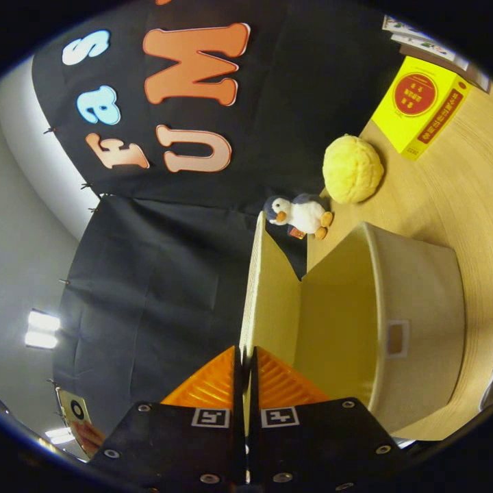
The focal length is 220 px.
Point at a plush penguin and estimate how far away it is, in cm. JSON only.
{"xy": [302, 213], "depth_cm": 65.5}
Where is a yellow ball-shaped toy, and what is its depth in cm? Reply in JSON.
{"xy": [350, 161], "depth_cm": 38.6}
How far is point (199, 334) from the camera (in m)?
1.015
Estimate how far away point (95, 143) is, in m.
0.769
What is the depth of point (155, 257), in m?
1.146
